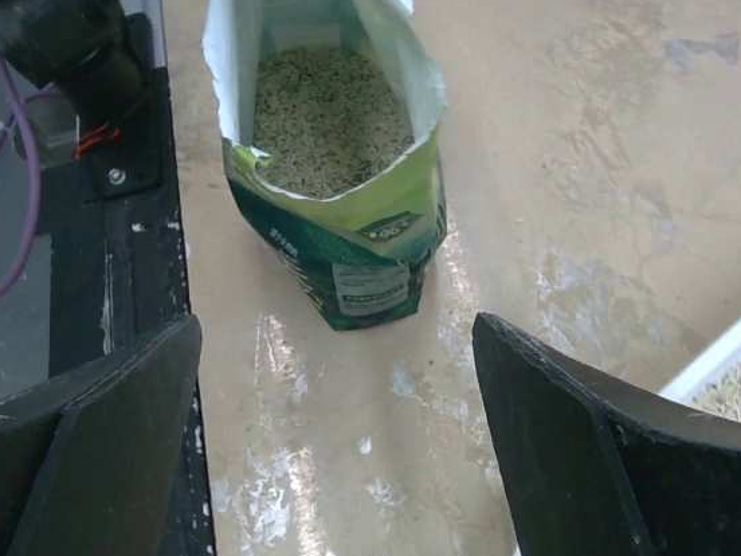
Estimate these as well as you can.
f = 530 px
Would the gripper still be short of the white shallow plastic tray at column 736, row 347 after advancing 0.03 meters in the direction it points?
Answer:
yes
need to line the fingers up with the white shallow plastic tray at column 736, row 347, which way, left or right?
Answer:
right
